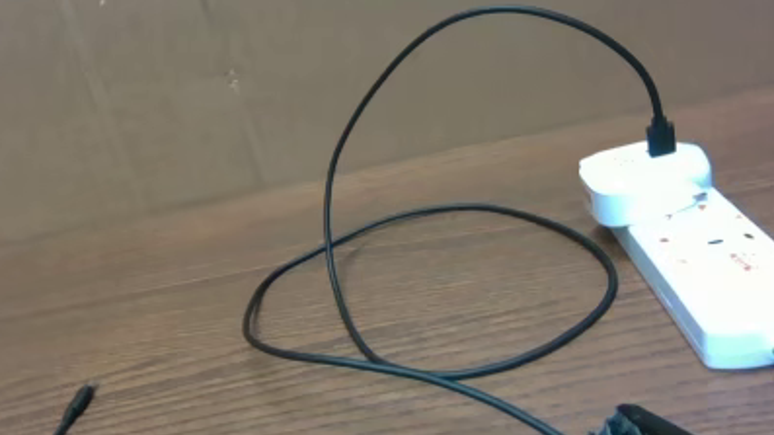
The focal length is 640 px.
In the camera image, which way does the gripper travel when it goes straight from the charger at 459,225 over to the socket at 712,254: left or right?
right

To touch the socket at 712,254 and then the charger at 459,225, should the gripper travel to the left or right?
left

